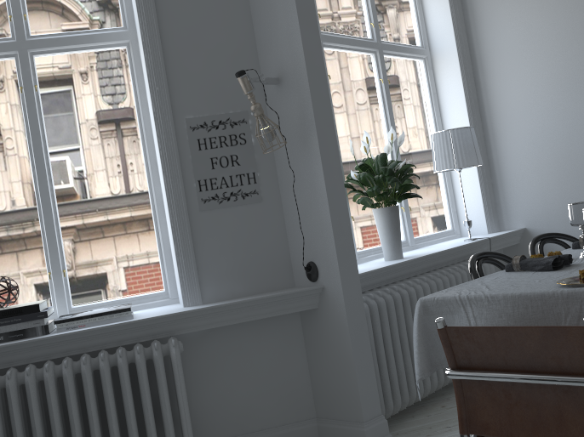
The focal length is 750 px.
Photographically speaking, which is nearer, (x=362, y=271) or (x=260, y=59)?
(x=260, y=59)

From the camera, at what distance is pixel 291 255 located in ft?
12.3

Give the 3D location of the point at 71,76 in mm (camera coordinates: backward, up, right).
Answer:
(-3906, 733, -1136)

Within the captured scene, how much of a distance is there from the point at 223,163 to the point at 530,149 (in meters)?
2.80

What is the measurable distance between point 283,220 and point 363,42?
1803mm

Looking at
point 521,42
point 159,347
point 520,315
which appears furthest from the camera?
point 521,42

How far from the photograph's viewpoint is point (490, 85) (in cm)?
562

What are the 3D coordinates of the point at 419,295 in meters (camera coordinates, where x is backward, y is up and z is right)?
(-4.26, -0.43, 0.72)

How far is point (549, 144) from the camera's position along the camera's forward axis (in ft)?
17.9

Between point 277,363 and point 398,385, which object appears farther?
point 398,385

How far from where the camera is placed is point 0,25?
3843mm

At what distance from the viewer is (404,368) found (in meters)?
4.09

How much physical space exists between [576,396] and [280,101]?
2.23m

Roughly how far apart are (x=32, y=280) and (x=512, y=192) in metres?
3.48

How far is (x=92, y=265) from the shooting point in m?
3.89

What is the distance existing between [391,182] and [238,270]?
3.65ft

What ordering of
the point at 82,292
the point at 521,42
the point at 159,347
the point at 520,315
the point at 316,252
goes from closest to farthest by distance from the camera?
the point at 520,315 → the point at 159,347 → the point at 316,252 → the point at 82,292 → the point at 521,42

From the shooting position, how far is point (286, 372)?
12.2 ft

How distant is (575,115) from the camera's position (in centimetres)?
538

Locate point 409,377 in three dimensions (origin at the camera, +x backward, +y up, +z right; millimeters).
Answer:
(-4085, -860, 637)

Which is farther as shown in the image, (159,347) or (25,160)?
(25,160)

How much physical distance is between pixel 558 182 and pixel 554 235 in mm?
1983

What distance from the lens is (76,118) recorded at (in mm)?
3902
